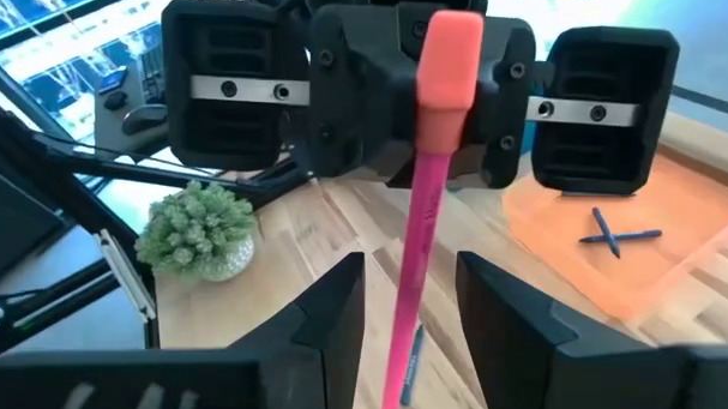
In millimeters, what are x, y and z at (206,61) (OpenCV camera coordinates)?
(-60, -54, 149)

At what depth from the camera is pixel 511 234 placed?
1.679 ft

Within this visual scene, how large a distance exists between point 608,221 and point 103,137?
1076mm

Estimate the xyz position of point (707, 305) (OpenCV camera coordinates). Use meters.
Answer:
(0.350, 0.103, 0.381)

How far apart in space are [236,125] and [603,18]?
3.303m

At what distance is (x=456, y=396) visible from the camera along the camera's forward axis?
1.294 feet

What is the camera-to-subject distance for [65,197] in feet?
1.786

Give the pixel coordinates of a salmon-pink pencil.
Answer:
(420, 212)

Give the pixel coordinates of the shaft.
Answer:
[413, 298]

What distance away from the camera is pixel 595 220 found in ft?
1.598

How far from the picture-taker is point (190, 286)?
62.1 cm

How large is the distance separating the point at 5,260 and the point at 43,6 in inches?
78.48

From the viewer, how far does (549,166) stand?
15.3 cm

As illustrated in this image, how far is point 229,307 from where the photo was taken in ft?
1.859

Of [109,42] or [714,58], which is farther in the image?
[109,42]

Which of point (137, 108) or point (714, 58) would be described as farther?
point (714, 58)

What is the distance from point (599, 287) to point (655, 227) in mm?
121

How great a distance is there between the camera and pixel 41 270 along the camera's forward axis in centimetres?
241.7

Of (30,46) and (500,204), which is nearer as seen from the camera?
(500,204)
